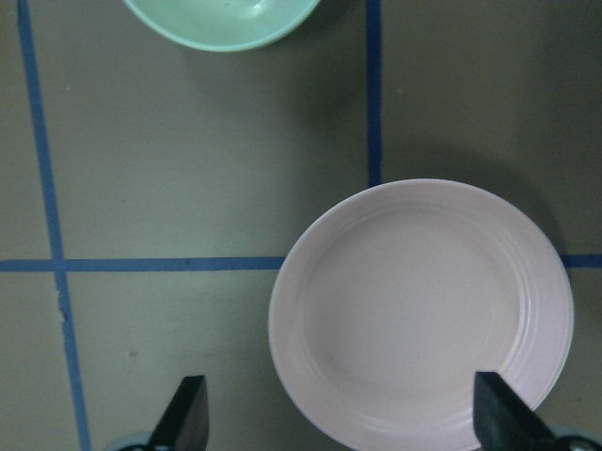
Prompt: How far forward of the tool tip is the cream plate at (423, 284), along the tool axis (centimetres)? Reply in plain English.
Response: The forward distance from the fingertips along the tool axis to the cream plate at (423, 284) is 15.7 centimetres.

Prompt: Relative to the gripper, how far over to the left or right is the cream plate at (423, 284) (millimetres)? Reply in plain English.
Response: The off-center distance of the cream plate at (423, 284) from the gripper centerline is 75 millimetres right.

